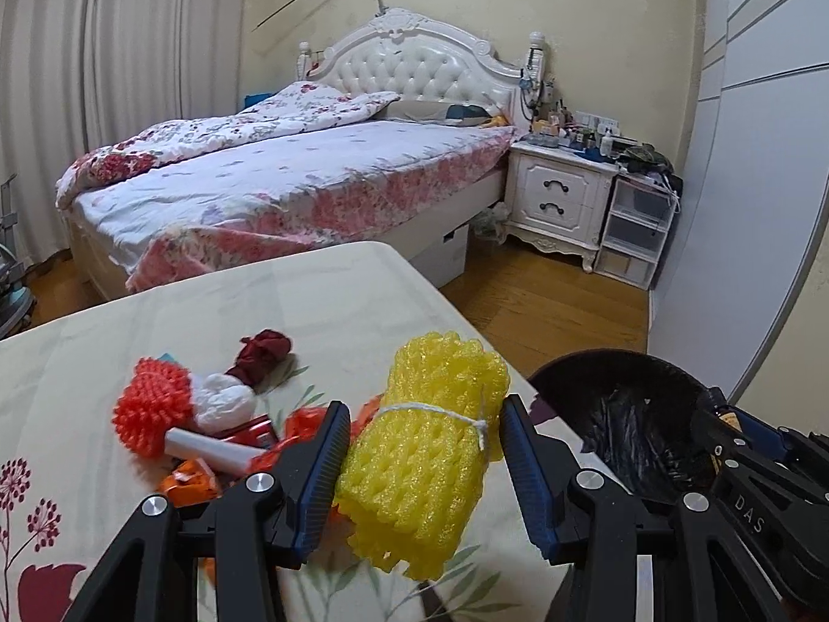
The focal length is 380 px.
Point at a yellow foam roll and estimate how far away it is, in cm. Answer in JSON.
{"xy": [410, 486], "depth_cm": 9.1}
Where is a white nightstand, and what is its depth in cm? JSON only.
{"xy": [556, 197], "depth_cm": 166.4}
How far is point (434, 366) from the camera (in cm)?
11.8
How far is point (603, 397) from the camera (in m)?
0.42
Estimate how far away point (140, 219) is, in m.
0.60
